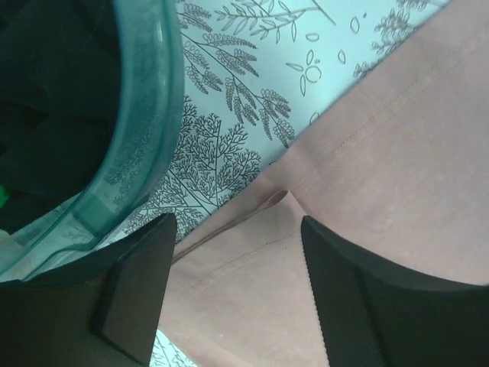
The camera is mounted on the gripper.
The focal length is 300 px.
(1) i need the depth for the dusty-pink t-shirt near (397, 175)
Solution: Approx. 0.17 meters.
(2) Looking at the image, how far left or right of the fingertips is the dusty-pink t-shirt near (397, 175)?
Solution: 0.09 meters right.
